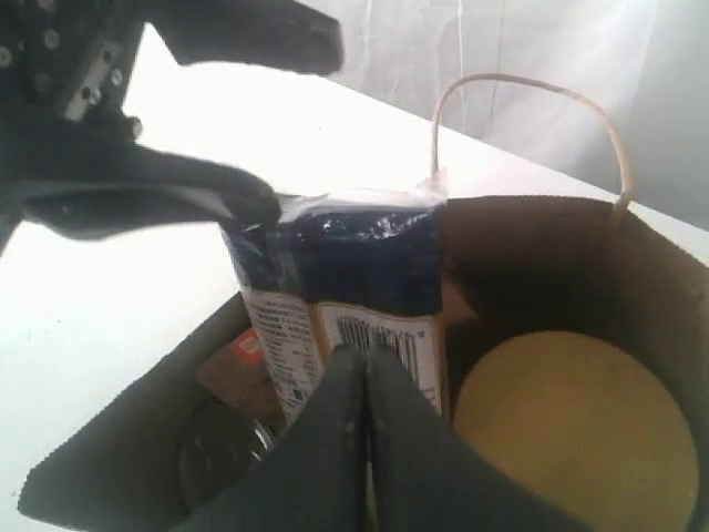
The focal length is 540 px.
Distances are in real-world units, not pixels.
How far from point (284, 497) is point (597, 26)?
57.5 cm

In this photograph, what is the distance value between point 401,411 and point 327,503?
1.06 inches

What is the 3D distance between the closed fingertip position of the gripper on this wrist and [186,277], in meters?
0.466

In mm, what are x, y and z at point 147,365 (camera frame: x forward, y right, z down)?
(484, -228, 109)

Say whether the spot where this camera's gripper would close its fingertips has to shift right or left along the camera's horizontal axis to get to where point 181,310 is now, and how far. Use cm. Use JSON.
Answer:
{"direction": "left", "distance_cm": 21.1}

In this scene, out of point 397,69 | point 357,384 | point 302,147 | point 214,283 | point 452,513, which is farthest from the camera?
point 397,69

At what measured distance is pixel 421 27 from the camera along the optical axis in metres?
0.696

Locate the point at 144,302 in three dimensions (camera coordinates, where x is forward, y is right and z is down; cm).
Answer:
(52.3, -25.0, 5.7)

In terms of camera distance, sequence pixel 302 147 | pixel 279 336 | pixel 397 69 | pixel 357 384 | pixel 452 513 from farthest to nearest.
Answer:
pixel 397 69, pixel 302 147, pixel 279 336, pixel 357 384, pixel 452 513

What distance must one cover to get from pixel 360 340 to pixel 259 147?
47.1cm

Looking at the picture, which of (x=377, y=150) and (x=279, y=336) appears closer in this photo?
(x=279, y=336)

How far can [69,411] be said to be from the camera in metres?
0.465

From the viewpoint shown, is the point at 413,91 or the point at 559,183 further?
the point at 413,91

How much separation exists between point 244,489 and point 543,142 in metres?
0.663

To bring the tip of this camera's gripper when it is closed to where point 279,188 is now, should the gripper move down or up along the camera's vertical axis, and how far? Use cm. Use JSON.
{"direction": "up", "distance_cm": 9.3}

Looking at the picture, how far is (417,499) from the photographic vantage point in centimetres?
6.5

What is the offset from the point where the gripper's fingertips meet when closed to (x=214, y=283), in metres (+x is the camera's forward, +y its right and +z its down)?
(0.408, -0.183, 0.005)

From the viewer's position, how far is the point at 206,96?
0.696m

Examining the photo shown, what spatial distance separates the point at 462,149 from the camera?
1.976 ft

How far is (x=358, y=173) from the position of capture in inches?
23.49

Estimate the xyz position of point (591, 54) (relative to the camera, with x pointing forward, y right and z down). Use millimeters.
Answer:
(573, 188, -190)

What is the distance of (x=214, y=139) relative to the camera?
0.650 meters

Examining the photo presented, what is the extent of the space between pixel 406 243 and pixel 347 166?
43.2cm

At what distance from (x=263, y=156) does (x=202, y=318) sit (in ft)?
0.687

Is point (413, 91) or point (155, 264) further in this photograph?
point (413, 91)

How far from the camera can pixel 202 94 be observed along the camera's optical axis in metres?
0.699

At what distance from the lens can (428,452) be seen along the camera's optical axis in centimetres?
7.7
